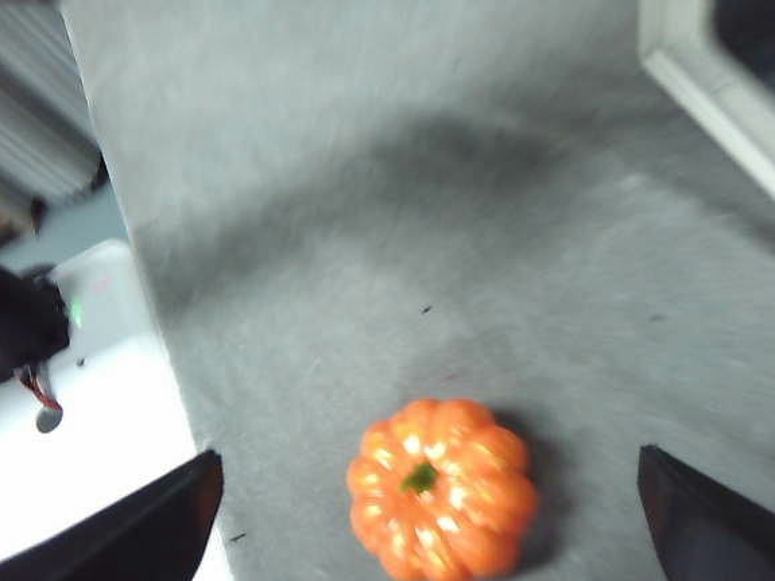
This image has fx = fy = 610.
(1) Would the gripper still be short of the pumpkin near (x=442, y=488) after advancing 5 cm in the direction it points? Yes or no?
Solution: Yes
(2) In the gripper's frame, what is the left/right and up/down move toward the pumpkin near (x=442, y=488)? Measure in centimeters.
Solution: 0.5 cm right, 8.8 cm down
